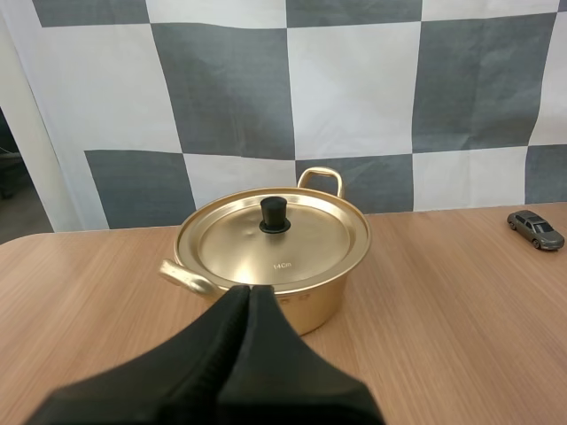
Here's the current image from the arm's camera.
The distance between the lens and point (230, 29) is 40 centimetres.
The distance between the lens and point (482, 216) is 45 centimetres.
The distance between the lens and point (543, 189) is 47 centimetres.
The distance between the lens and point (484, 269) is 35 centimetres.
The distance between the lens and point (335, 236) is 30 centimetres.
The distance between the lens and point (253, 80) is 42 centimetres.
